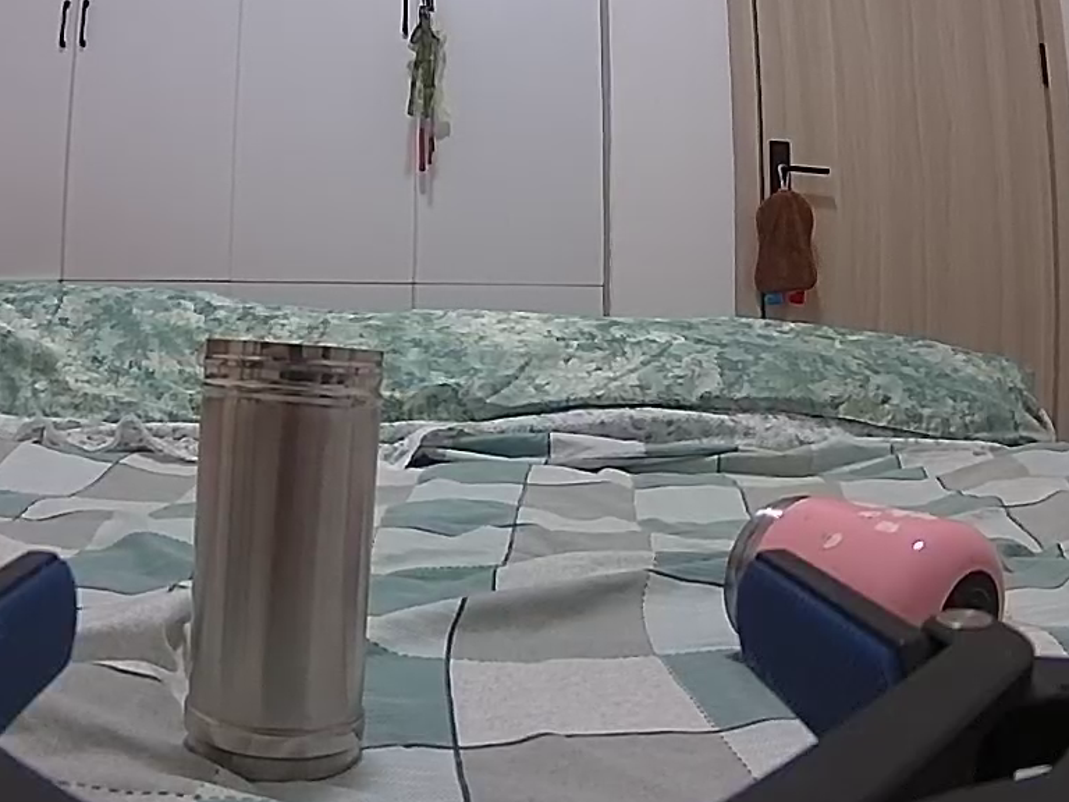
If this image were split down the middle into two tiles, which tile would hold the steel tumbler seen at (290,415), right or left?
A: right
B: left
B: left
With 12 o'clock as straight ahead, which is closer to the direction of the steel tumbler for a viewer at the camera looking where it looks: 3 o'clock or 9 o'clock?
A: 9 o'clock
B: 3 o'clock
A: 9 o'clock
